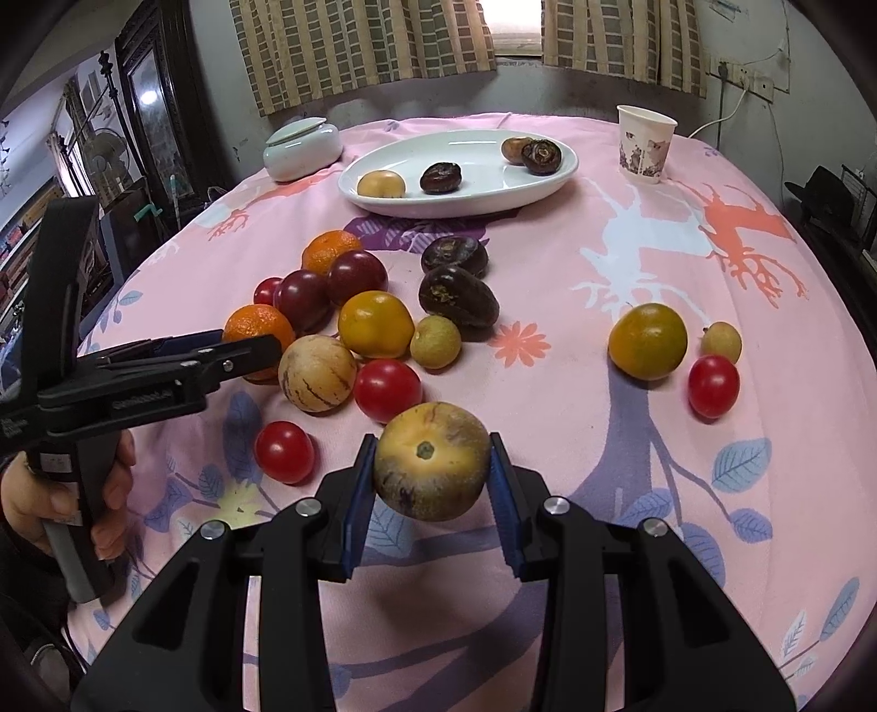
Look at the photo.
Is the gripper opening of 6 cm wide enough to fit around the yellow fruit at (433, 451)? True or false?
True.
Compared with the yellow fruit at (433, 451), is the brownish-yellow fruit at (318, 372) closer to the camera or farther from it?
farther
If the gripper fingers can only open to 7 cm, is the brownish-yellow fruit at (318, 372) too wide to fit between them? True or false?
False.
